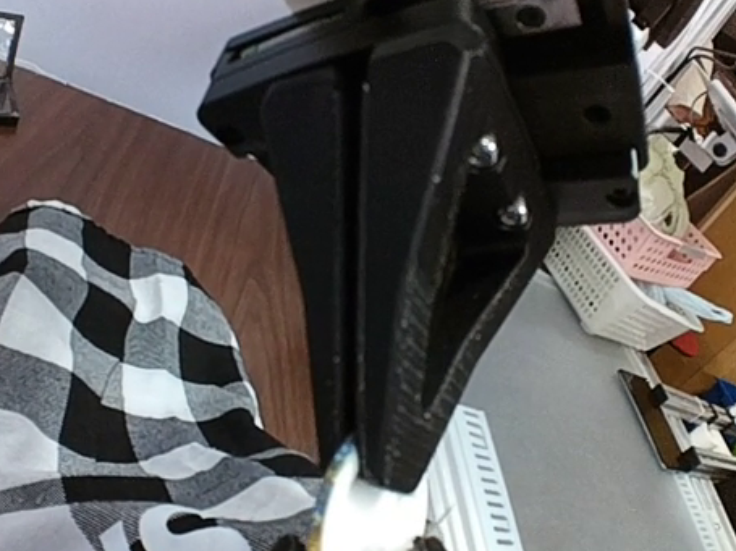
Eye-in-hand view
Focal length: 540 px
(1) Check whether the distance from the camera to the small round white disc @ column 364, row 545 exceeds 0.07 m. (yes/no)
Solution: yes
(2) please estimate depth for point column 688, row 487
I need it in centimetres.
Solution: That's 58.8 cm.
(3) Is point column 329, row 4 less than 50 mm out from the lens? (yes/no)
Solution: no
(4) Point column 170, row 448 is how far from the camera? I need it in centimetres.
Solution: 24.7 cm from the camera.
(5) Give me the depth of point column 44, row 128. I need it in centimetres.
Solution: Its depth is about 42.0 cm.
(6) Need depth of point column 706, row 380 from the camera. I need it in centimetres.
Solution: The camera is 230.2 cm from point column 706, row 380.
